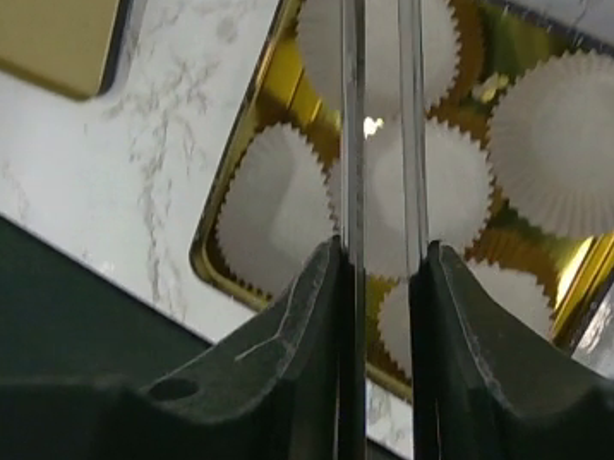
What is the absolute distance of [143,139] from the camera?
1.278 ft

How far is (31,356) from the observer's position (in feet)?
1.516

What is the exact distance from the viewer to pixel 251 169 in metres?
0.325

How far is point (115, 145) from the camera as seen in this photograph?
0.399 meters

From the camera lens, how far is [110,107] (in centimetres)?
39.4

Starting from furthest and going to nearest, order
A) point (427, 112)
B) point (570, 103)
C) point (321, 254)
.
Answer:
point (427, 112) → point (570, 103) → point (321, 254)

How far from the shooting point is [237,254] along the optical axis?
332mm

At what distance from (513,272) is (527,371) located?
213 millimetres

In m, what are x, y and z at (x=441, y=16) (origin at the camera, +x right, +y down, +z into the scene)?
(0.055, -0.088, 0.267)

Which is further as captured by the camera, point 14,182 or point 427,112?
point 14,182

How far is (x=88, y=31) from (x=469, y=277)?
12.86 inches

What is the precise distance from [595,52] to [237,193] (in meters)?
0.174

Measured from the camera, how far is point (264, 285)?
0.335m

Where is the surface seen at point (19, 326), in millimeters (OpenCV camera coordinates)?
(-181, 60, 461)

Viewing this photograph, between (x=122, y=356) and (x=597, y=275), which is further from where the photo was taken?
(x=122, y=356)

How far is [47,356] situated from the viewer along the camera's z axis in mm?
456

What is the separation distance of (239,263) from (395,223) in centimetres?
8.1

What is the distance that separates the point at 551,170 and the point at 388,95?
7.6cm

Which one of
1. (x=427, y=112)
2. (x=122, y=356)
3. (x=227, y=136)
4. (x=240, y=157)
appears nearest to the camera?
(x=427, y=112)

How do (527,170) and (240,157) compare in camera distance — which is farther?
(240,157)

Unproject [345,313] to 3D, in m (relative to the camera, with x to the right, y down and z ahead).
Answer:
(0.008, 0.016, 0.132)

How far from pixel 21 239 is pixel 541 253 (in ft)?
1.064

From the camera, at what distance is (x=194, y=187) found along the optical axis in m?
0.382
